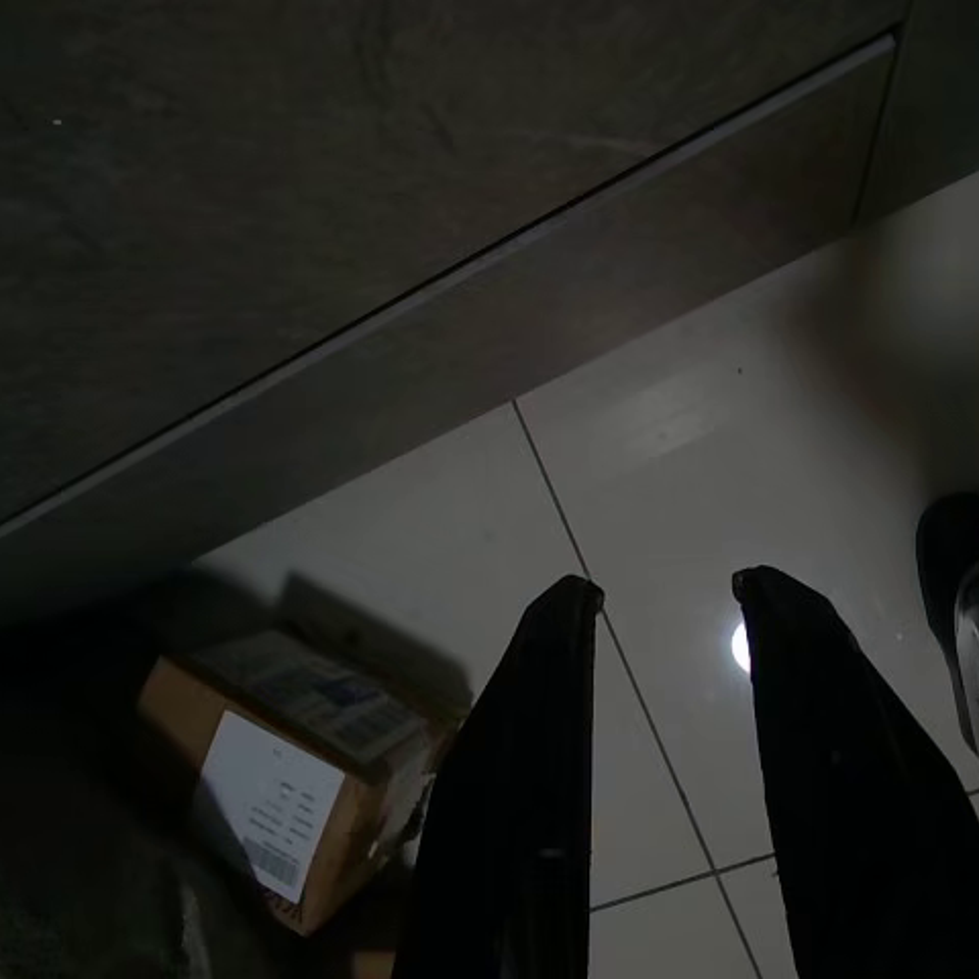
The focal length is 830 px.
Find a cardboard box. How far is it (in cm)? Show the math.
Position in the image: (294, 763)
Edges: (223, 858), (327, 657)
Size in the image = √((327 − 223)² + (858 − 657)²) = 226 px
Physical size ≈ 16.4 cm
Depth = focal length × physical size / size in the image = 830 × 16.4 / 226 = 60.2 cm
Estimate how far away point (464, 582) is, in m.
0.73
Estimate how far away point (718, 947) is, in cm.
68.6
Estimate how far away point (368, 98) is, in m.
0.21
